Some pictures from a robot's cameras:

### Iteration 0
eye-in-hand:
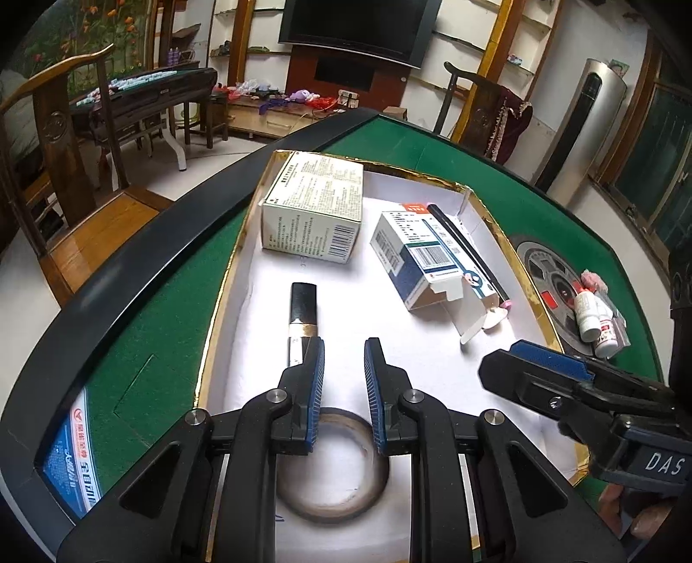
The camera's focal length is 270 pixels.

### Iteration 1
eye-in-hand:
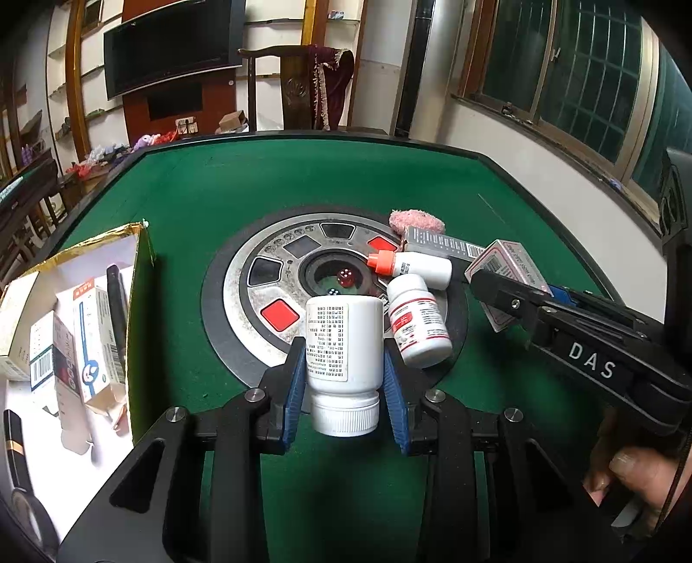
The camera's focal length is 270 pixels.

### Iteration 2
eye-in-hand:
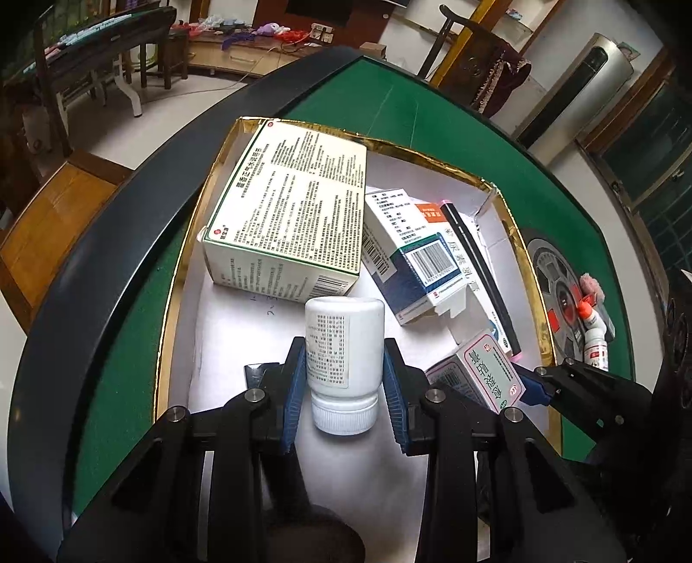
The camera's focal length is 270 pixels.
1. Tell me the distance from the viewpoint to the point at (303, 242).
Approximately 4 inches
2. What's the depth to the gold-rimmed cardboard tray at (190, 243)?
Approximately 4 inches
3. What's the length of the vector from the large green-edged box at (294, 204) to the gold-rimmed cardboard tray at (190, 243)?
Approximately 2 inches
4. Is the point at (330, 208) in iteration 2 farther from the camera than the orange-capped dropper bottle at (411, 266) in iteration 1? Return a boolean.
False
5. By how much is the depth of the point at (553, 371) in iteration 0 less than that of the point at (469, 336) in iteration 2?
3 inches
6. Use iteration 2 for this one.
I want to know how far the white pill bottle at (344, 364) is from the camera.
Approximately 4 inches
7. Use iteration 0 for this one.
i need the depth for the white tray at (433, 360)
Approximately 7 inches
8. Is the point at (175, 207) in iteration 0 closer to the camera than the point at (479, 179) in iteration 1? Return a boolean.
True
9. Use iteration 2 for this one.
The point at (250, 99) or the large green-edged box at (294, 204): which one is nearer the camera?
The large green-edged box at (294, 204)
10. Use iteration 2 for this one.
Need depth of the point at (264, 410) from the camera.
Approximately 3 inches
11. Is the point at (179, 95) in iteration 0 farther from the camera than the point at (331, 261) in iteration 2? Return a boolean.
True
